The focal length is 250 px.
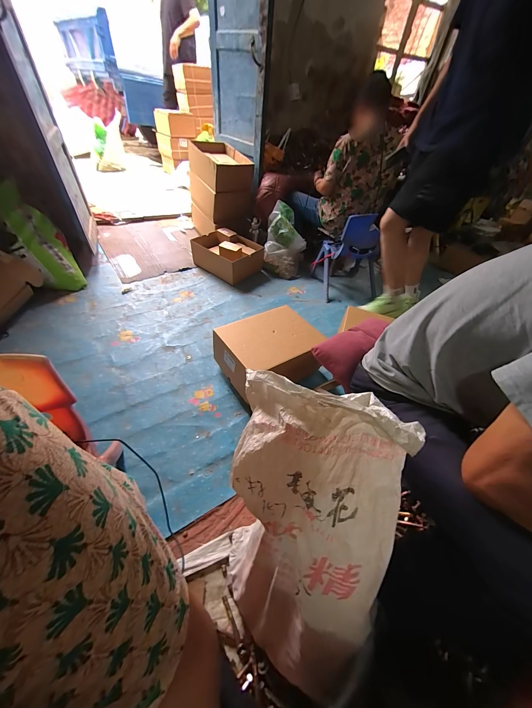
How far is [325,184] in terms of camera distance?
1478mm

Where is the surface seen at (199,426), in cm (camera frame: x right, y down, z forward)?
(-24.9, 27.1, 95.1)

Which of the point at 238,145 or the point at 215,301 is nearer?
the point at 215,301

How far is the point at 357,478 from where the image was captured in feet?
1.11

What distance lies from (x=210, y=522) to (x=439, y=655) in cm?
62.3

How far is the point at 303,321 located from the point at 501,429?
32.23 inches

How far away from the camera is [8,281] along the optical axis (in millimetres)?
1173

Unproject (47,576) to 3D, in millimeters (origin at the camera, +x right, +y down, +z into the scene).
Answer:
(-98, 100, 113)

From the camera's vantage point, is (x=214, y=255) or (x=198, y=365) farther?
(x=214, y=255)

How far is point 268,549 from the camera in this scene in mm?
500

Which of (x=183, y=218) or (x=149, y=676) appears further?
(x=183, y=218)

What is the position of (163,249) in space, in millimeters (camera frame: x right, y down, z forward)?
(-719, -732, 1774)

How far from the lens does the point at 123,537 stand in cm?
15.6

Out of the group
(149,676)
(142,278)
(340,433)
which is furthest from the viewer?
(142,278)

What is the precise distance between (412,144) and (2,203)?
6.066 ft

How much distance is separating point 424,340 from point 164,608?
52.0 cm

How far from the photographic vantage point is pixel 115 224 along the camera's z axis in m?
1.82

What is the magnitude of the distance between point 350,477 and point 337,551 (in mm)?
104

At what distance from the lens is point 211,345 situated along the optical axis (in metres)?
1.21

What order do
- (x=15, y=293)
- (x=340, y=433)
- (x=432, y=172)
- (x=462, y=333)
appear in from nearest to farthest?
(x=340, y=433) < (x=462, y=333) < (x=432, y=172) < (x=15, y=293)

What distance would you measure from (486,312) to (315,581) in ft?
1.57

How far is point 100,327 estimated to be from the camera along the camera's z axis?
1235mm

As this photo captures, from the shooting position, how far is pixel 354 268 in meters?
1.85
